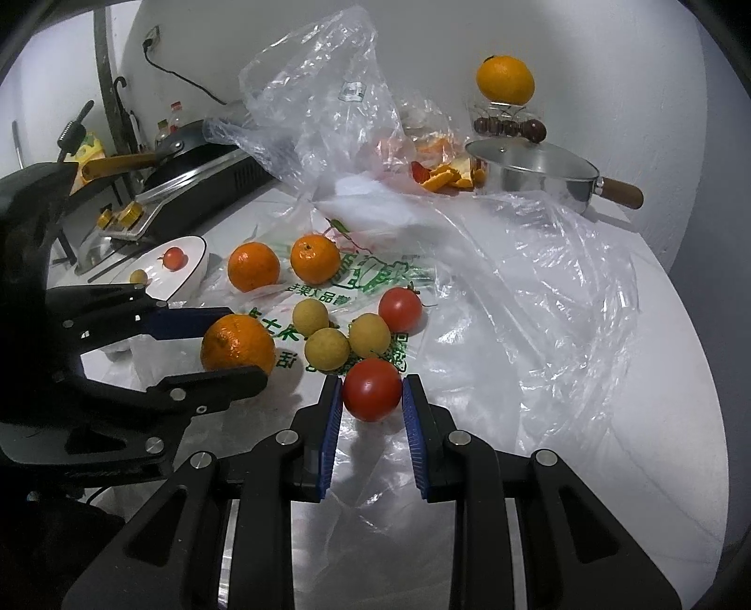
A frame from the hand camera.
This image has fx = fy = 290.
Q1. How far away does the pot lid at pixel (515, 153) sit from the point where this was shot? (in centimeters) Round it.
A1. Roughly 25 centimeters.

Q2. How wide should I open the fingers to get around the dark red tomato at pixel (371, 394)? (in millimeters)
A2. Roughly 26 millimeters.

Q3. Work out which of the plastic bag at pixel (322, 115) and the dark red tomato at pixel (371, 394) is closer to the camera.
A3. The dark red tomato.

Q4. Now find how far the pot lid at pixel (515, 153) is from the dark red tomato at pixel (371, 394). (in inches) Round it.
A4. Roughly 11 inches.

